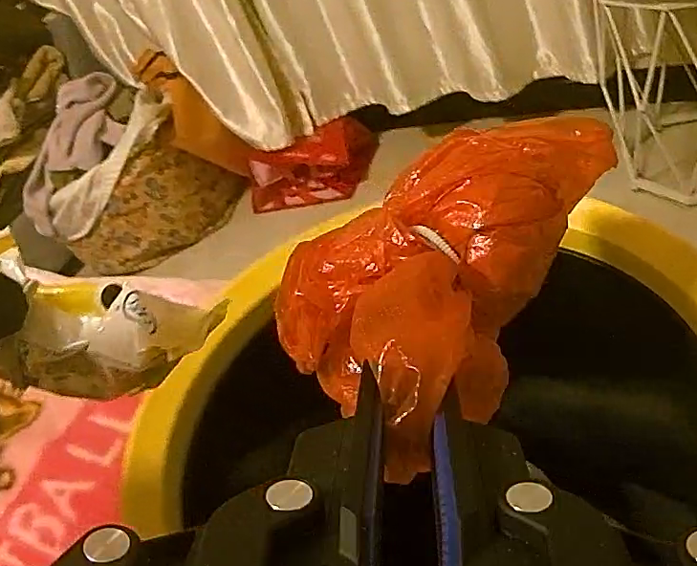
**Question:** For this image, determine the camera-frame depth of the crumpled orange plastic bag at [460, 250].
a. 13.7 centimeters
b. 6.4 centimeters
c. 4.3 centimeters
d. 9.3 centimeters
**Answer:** a.

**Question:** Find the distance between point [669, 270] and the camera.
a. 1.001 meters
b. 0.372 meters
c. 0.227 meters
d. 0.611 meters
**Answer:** c.

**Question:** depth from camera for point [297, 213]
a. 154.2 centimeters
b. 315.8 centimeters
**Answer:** a.

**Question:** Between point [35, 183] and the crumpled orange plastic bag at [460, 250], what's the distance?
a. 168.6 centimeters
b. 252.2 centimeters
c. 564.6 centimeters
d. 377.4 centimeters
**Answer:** a.

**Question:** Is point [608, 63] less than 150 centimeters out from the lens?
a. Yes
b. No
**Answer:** a.

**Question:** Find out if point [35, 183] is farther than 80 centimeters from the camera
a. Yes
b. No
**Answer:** a.

